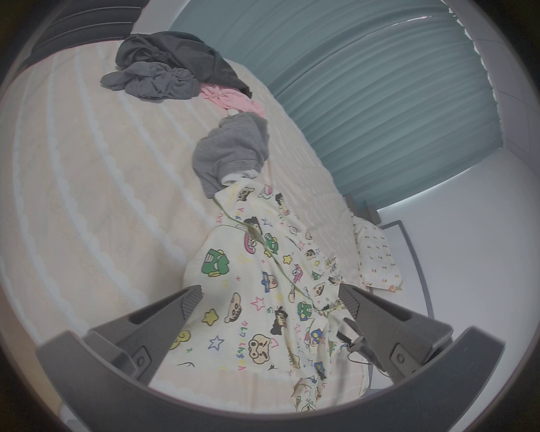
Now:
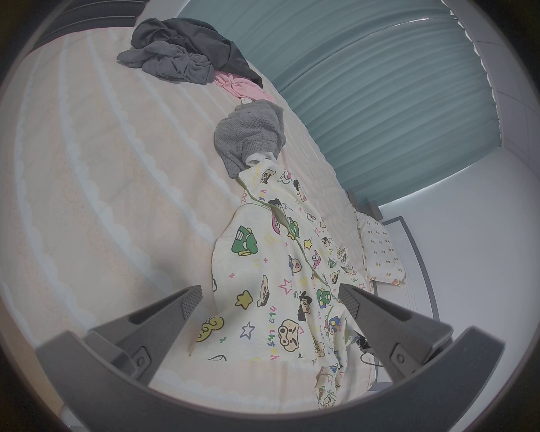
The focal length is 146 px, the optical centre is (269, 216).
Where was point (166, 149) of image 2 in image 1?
[144, 177]
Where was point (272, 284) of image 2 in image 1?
[244, 301]
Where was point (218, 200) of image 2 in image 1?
[193, 223]
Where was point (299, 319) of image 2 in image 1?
[274, 333]
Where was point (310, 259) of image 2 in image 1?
[289, 274]
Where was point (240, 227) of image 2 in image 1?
[210, 250]
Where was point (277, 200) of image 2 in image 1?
[253, 218]
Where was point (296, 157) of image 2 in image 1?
[285, 166]
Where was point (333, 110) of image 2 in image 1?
[331, 114]
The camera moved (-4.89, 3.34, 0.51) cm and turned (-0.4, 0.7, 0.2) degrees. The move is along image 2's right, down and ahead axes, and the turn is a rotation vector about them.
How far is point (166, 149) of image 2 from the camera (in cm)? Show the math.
Match in image 1: (144, 177)
Lens distortion: too large to triangulate
Estimated depth ≈ 16.6 cm
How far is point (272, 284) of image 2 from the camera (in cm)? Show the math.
Match in image 1: (244, 301)
Lens distortion: too large to triangulate
Estimated depth ≈ 20.9 cm
